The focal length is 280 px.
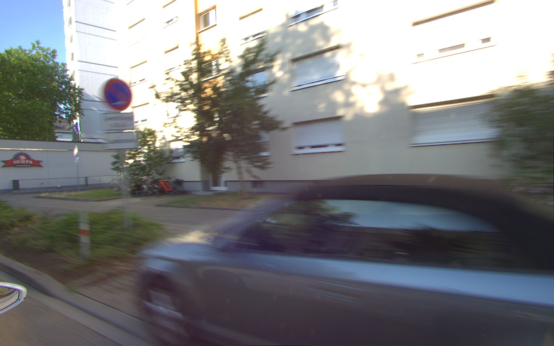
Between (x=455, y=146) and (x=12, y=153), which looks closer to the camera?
(x=455, y=146)

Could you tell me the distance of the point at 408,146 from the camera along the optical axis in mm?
10050

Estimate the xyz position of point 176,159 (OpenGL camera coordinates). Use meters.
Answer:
(-6.52, 1.15, -18.36)

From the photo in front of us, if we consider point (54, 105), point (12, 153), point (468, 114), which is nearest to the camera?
point (468, 114)

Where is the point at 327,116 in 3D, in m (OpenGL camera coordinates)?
(2.09, 2.48, -11.79)

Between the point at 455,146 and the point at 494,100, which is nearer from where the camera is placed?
the point at 494,100

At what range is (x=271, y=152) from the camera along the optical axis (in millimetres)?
13575

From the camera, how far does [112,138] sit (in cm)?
517

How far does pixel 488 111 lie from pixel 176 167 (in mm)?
15947

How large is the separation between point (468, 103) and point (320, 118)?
5.20 metres

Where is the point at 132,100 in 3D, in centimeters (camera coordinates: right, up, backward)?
(-265, 138, -519)

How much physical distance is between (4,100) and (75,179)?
38.7 feet

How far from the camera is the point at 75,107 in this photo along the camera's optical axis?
37883 millimetres

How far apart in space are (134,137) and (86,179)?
28616 mm

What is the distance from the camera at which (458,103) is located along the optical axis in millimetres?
9303

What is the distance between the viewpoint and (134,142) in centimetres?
524

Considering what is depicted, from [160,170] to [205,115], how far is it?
32.5ft

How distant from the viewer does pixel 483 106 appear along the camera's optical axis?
892 centimetres

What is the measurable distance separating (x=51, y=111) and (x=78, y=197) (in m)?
22.4

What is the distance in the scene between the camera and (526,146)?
7234 millimetres

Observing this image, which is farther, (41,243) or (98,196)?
(98,196)

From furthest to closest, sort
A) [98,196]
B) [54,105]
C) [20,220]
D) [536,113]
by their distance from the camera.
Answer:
[54,105], [98,196], [20,220], [536,113]

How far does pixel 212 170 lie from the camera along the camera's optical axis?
12451 millimetres
